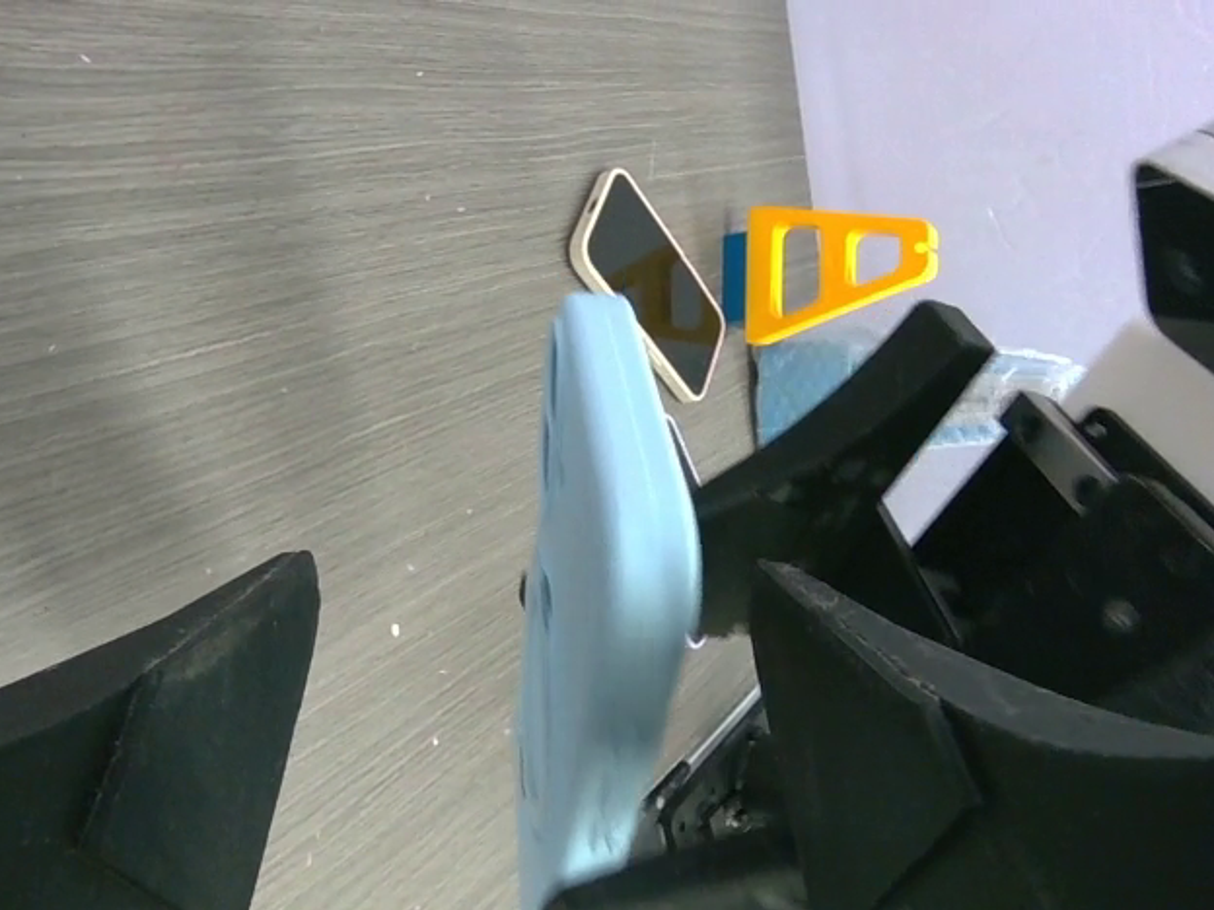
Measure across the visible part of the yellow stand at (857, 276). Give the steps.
Physical span ≈ 12.4 cm
Opposite edges: (748, 276), (934, 276)
Span in pixels = 934 - 748 = 186 px
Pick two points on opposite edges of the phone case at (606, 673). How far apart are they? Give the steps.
Physical span ≈ 9.6 cm
Opposite edges: (591, 875), (634, 322)
Span in pixels = √((634 - 591)² + (875 - 322)²) = 555 px
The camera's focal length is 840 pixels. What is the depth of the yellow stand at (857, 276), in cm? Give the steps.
Depth = focal length · physical span / span in pixels = 840 · 12.4 / 186 = 56.0 cm
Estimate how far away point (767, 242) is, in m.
0.587
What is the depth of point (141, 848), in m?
0.084
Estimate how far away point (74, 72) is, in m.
0.284
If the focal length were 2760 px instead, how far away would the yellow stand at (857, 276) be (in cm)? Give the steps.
Depth = focal length · physical span / span in pixels = 2760 · 12.4 / 186 = 184.0 cm
